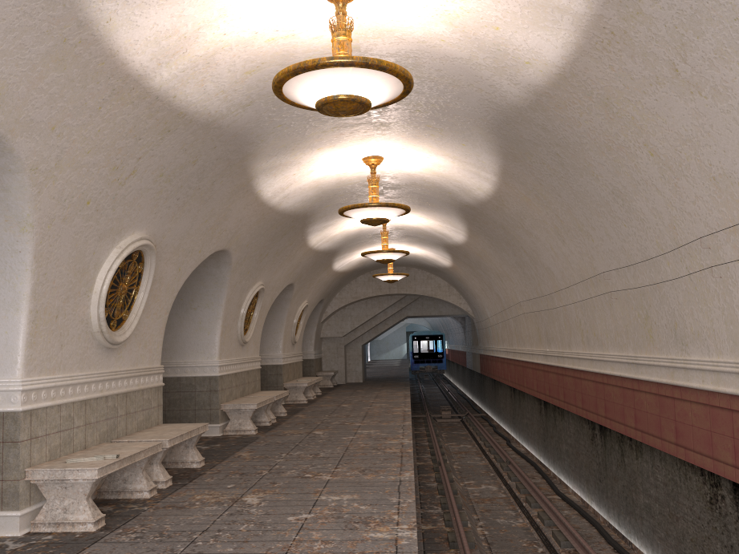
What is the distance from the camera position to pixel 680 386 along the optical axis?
655cm

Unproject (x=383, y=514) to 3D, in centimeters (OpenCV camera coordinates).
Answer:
(11, 200, 598)

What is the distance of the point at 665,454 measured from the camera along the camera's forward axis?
727cm

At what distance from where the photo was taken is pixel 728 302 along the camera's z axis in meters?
5.39

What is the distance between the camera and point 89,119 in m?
5.31

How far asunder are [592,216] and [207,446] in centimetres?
625

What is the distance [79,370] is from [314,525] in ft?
9.08

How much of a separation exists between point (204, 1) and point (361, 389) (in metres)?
18.3

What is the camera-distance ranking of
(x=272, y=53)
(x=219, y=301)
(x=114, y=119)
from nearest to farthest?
(x=114, y=119) < (x=272, y=53) < (x=219, y=301)

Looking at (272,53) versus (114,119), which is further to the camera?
(272,53)

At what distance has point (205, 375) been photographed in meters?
11.6

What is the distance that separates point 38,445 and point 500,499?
7.74 m

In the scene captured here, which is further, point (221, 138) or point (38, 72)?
point (221, 138)

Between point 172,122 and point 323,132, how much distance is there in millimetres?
2512

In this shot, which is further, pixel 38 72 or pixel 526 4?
pixel 526 4

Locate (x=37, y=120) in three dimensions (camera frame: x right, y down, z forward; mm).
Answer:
(-2262, -1065, 4816)

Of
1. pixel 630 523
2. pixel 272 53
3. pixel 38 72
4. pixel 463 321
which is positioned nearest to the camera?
pixel 38 72

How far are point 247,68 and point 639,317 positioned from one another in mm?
4662

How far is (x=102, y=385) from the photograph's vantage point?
282 inches

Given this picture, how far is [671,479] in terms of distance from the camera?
7130 millimetres

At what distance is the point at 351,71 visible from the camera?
4.69 meters

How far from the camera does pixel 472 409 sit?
83.8 feet

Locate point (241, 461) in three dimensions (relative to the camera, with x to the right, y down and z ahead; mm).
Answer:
(-1615, 2321, 8914)
